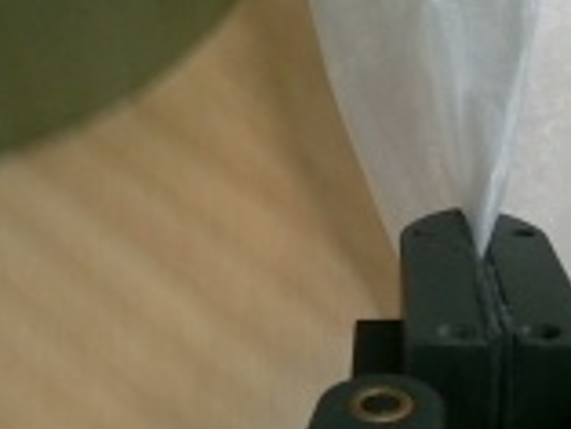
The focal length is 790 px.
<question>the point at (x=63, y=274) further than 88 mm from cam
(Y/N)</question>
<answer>Y</answer>
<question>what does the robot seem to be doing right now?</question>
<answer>gripping some thin whitish plastic-like material</answer>
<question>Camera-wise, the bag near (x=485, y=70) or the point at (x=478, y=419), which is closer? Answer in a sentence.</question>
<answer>In the comparison between the bag near (x=485, y=70) and the point at (x=478, y=419), the closer to the camera is the point at (x=478, y=419).</answer>
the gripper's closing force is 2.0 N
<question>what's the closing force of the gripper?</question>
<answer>2.0 N</answer>
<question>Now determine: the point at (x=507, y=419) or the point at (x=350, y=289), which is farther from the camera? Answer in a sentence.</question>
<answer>Comparing the point at (x=507, y=419) with the point at (x=350, y=289), the object at greater depth is the point at (x=350, y=289).</answer>
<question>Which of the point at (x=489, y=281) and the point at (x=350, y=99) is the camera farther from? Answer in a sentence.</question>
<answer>Measured from the camera, the farther of the point at (x=489, y=281) and the point at (x=350, y=99) is the point at (x=350, y=99).</answer>
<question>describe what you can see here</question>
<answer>a black gripper at the lower right is pinching a thin, whitish, see-through sheet or bag. behind it is a light tan surface with faint diagonal stripes, and part of a rounded olive green object shows in the top left corner. the picture is a bit blurry.</answer>
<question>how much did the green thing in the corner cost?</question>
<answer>can't tell from the photo</answer>
